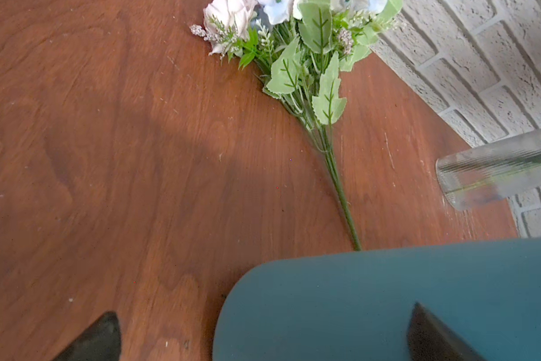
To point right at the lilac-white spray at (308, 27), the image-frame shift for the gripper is up.
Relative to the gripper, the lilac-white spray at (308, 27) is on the right.
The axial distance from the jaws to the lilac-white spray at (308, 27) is 222 millimeters.
